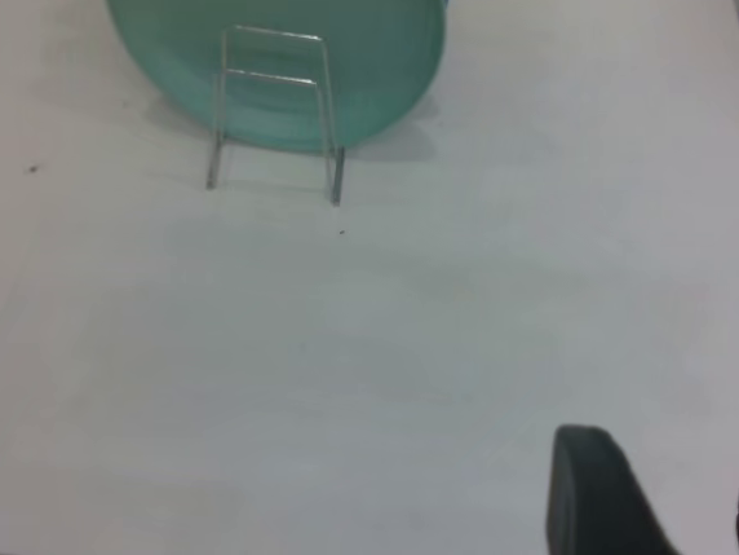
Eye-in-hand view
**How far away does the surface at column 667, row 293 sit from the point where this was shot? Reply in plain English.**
About 51.0 cm from the camera.

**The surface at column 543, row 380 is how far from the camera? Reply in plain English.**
Somewhere near 46.9 cm.

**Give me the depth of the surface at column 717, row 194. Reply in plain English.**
Approximately 55.7 cm.

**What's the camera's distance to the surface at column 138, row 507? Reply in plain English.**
Around 41.3 cm.

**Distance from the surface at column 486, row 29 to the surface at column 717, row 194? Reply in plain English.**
I'd say 21.8 cm.

